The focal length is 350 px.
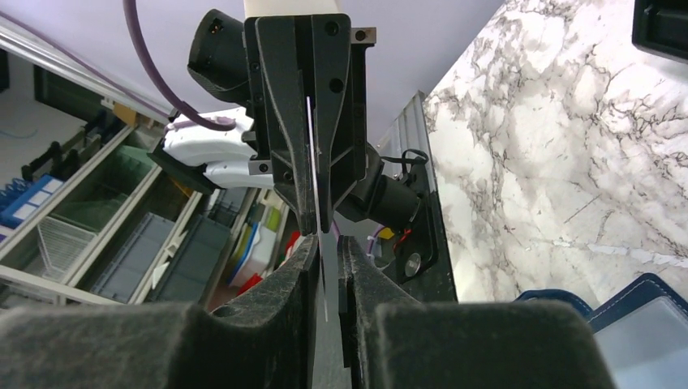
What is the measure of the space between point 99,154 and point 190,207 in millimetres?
641

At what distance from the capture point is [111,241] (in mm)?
1958

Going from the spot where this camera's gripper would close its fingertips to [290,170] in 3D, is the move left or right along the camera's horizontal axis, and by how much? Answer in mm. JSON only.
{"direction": "left", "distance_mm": 28}

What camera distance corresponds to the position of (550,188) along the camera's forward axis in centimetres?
29.7

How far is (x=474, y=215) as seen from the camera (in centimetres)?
37.2

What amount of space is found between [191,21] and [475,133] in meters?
0.507

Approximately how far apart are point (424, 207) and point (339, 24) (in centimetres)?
30.4

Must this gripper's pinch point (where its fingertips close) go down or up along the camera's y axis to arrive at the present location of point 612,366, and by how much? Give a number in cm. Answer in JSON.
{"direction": "down", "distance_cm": 7.1}

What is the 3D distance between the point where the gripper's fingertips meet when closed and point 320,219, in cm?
1.6

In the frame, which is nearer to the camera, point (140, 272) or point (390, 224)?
point (390, 224)

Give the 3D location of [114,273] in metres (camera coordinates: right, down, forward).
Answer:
(-1.230, 0.407, 1.848)

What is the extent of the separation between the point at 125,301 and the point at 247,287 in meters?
0.664

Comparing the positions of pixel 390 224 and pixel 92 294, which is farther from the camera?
pixel 92 294

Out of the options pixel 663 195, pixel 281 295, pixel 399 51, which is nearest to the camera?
pixel 281 295

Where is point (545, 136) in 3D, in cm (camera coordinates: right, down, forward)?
(18.6, -5.6, 32.6)

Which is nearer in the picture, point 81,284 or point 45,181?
point 81,284

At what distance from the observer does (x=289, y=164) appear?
0.204 metres

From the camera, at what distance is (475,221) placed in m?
0.367

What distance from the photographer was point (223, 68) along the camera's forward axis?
26.5 centimetres

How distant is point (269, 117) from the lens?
212mm

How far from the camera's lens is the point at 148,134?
2473mm

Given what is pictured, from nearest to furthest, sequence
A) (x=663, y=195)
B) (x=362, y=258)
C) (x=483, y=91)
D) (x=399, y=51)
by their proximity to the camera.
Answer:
(x=362, y=258) → (x=663, y=195) → (x=483, y=91) → (x=399, y=51)

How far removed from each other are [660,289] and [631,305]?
0.015m

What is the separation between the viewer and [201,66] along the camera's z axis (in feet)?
0.865

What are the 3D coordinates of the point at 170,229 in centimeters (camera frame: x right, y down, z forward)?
(-108.6, 20.3, 216.0)

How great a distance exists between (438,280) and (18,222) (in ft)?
7.423

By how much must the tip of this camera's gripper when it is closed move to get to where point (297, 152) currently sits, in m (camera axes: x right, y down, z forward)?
(-0.017, -0.040, 0.021)
